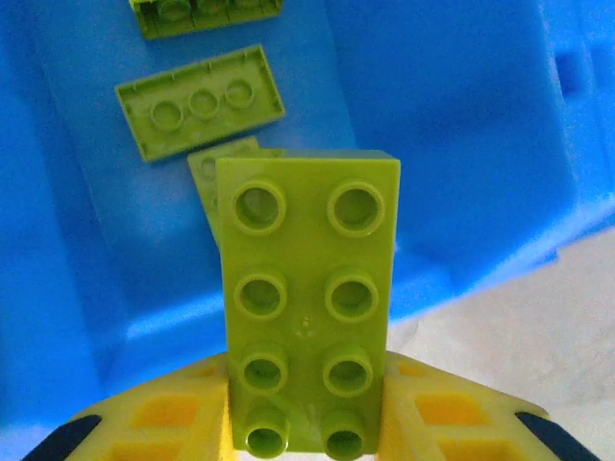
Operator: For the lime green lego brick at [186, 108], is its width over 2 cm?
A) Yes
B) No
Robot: A
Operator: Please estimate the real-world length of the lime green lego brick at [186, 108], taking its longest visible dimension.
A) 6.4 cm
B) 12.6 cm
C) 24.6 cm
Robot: A
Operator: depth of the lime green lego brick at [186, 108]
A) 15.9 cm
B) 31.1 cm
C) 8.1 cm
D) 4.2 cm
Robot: A
